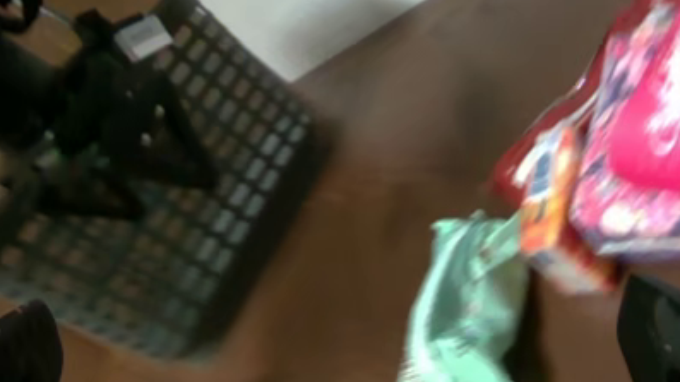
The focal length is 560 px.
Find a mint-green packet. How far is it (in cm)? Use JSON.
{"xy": [468, 307], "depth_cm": 29.6}
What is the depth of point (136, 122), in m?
0.303
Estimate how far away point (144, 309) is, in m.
0.576
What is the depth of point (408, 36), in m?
0.754
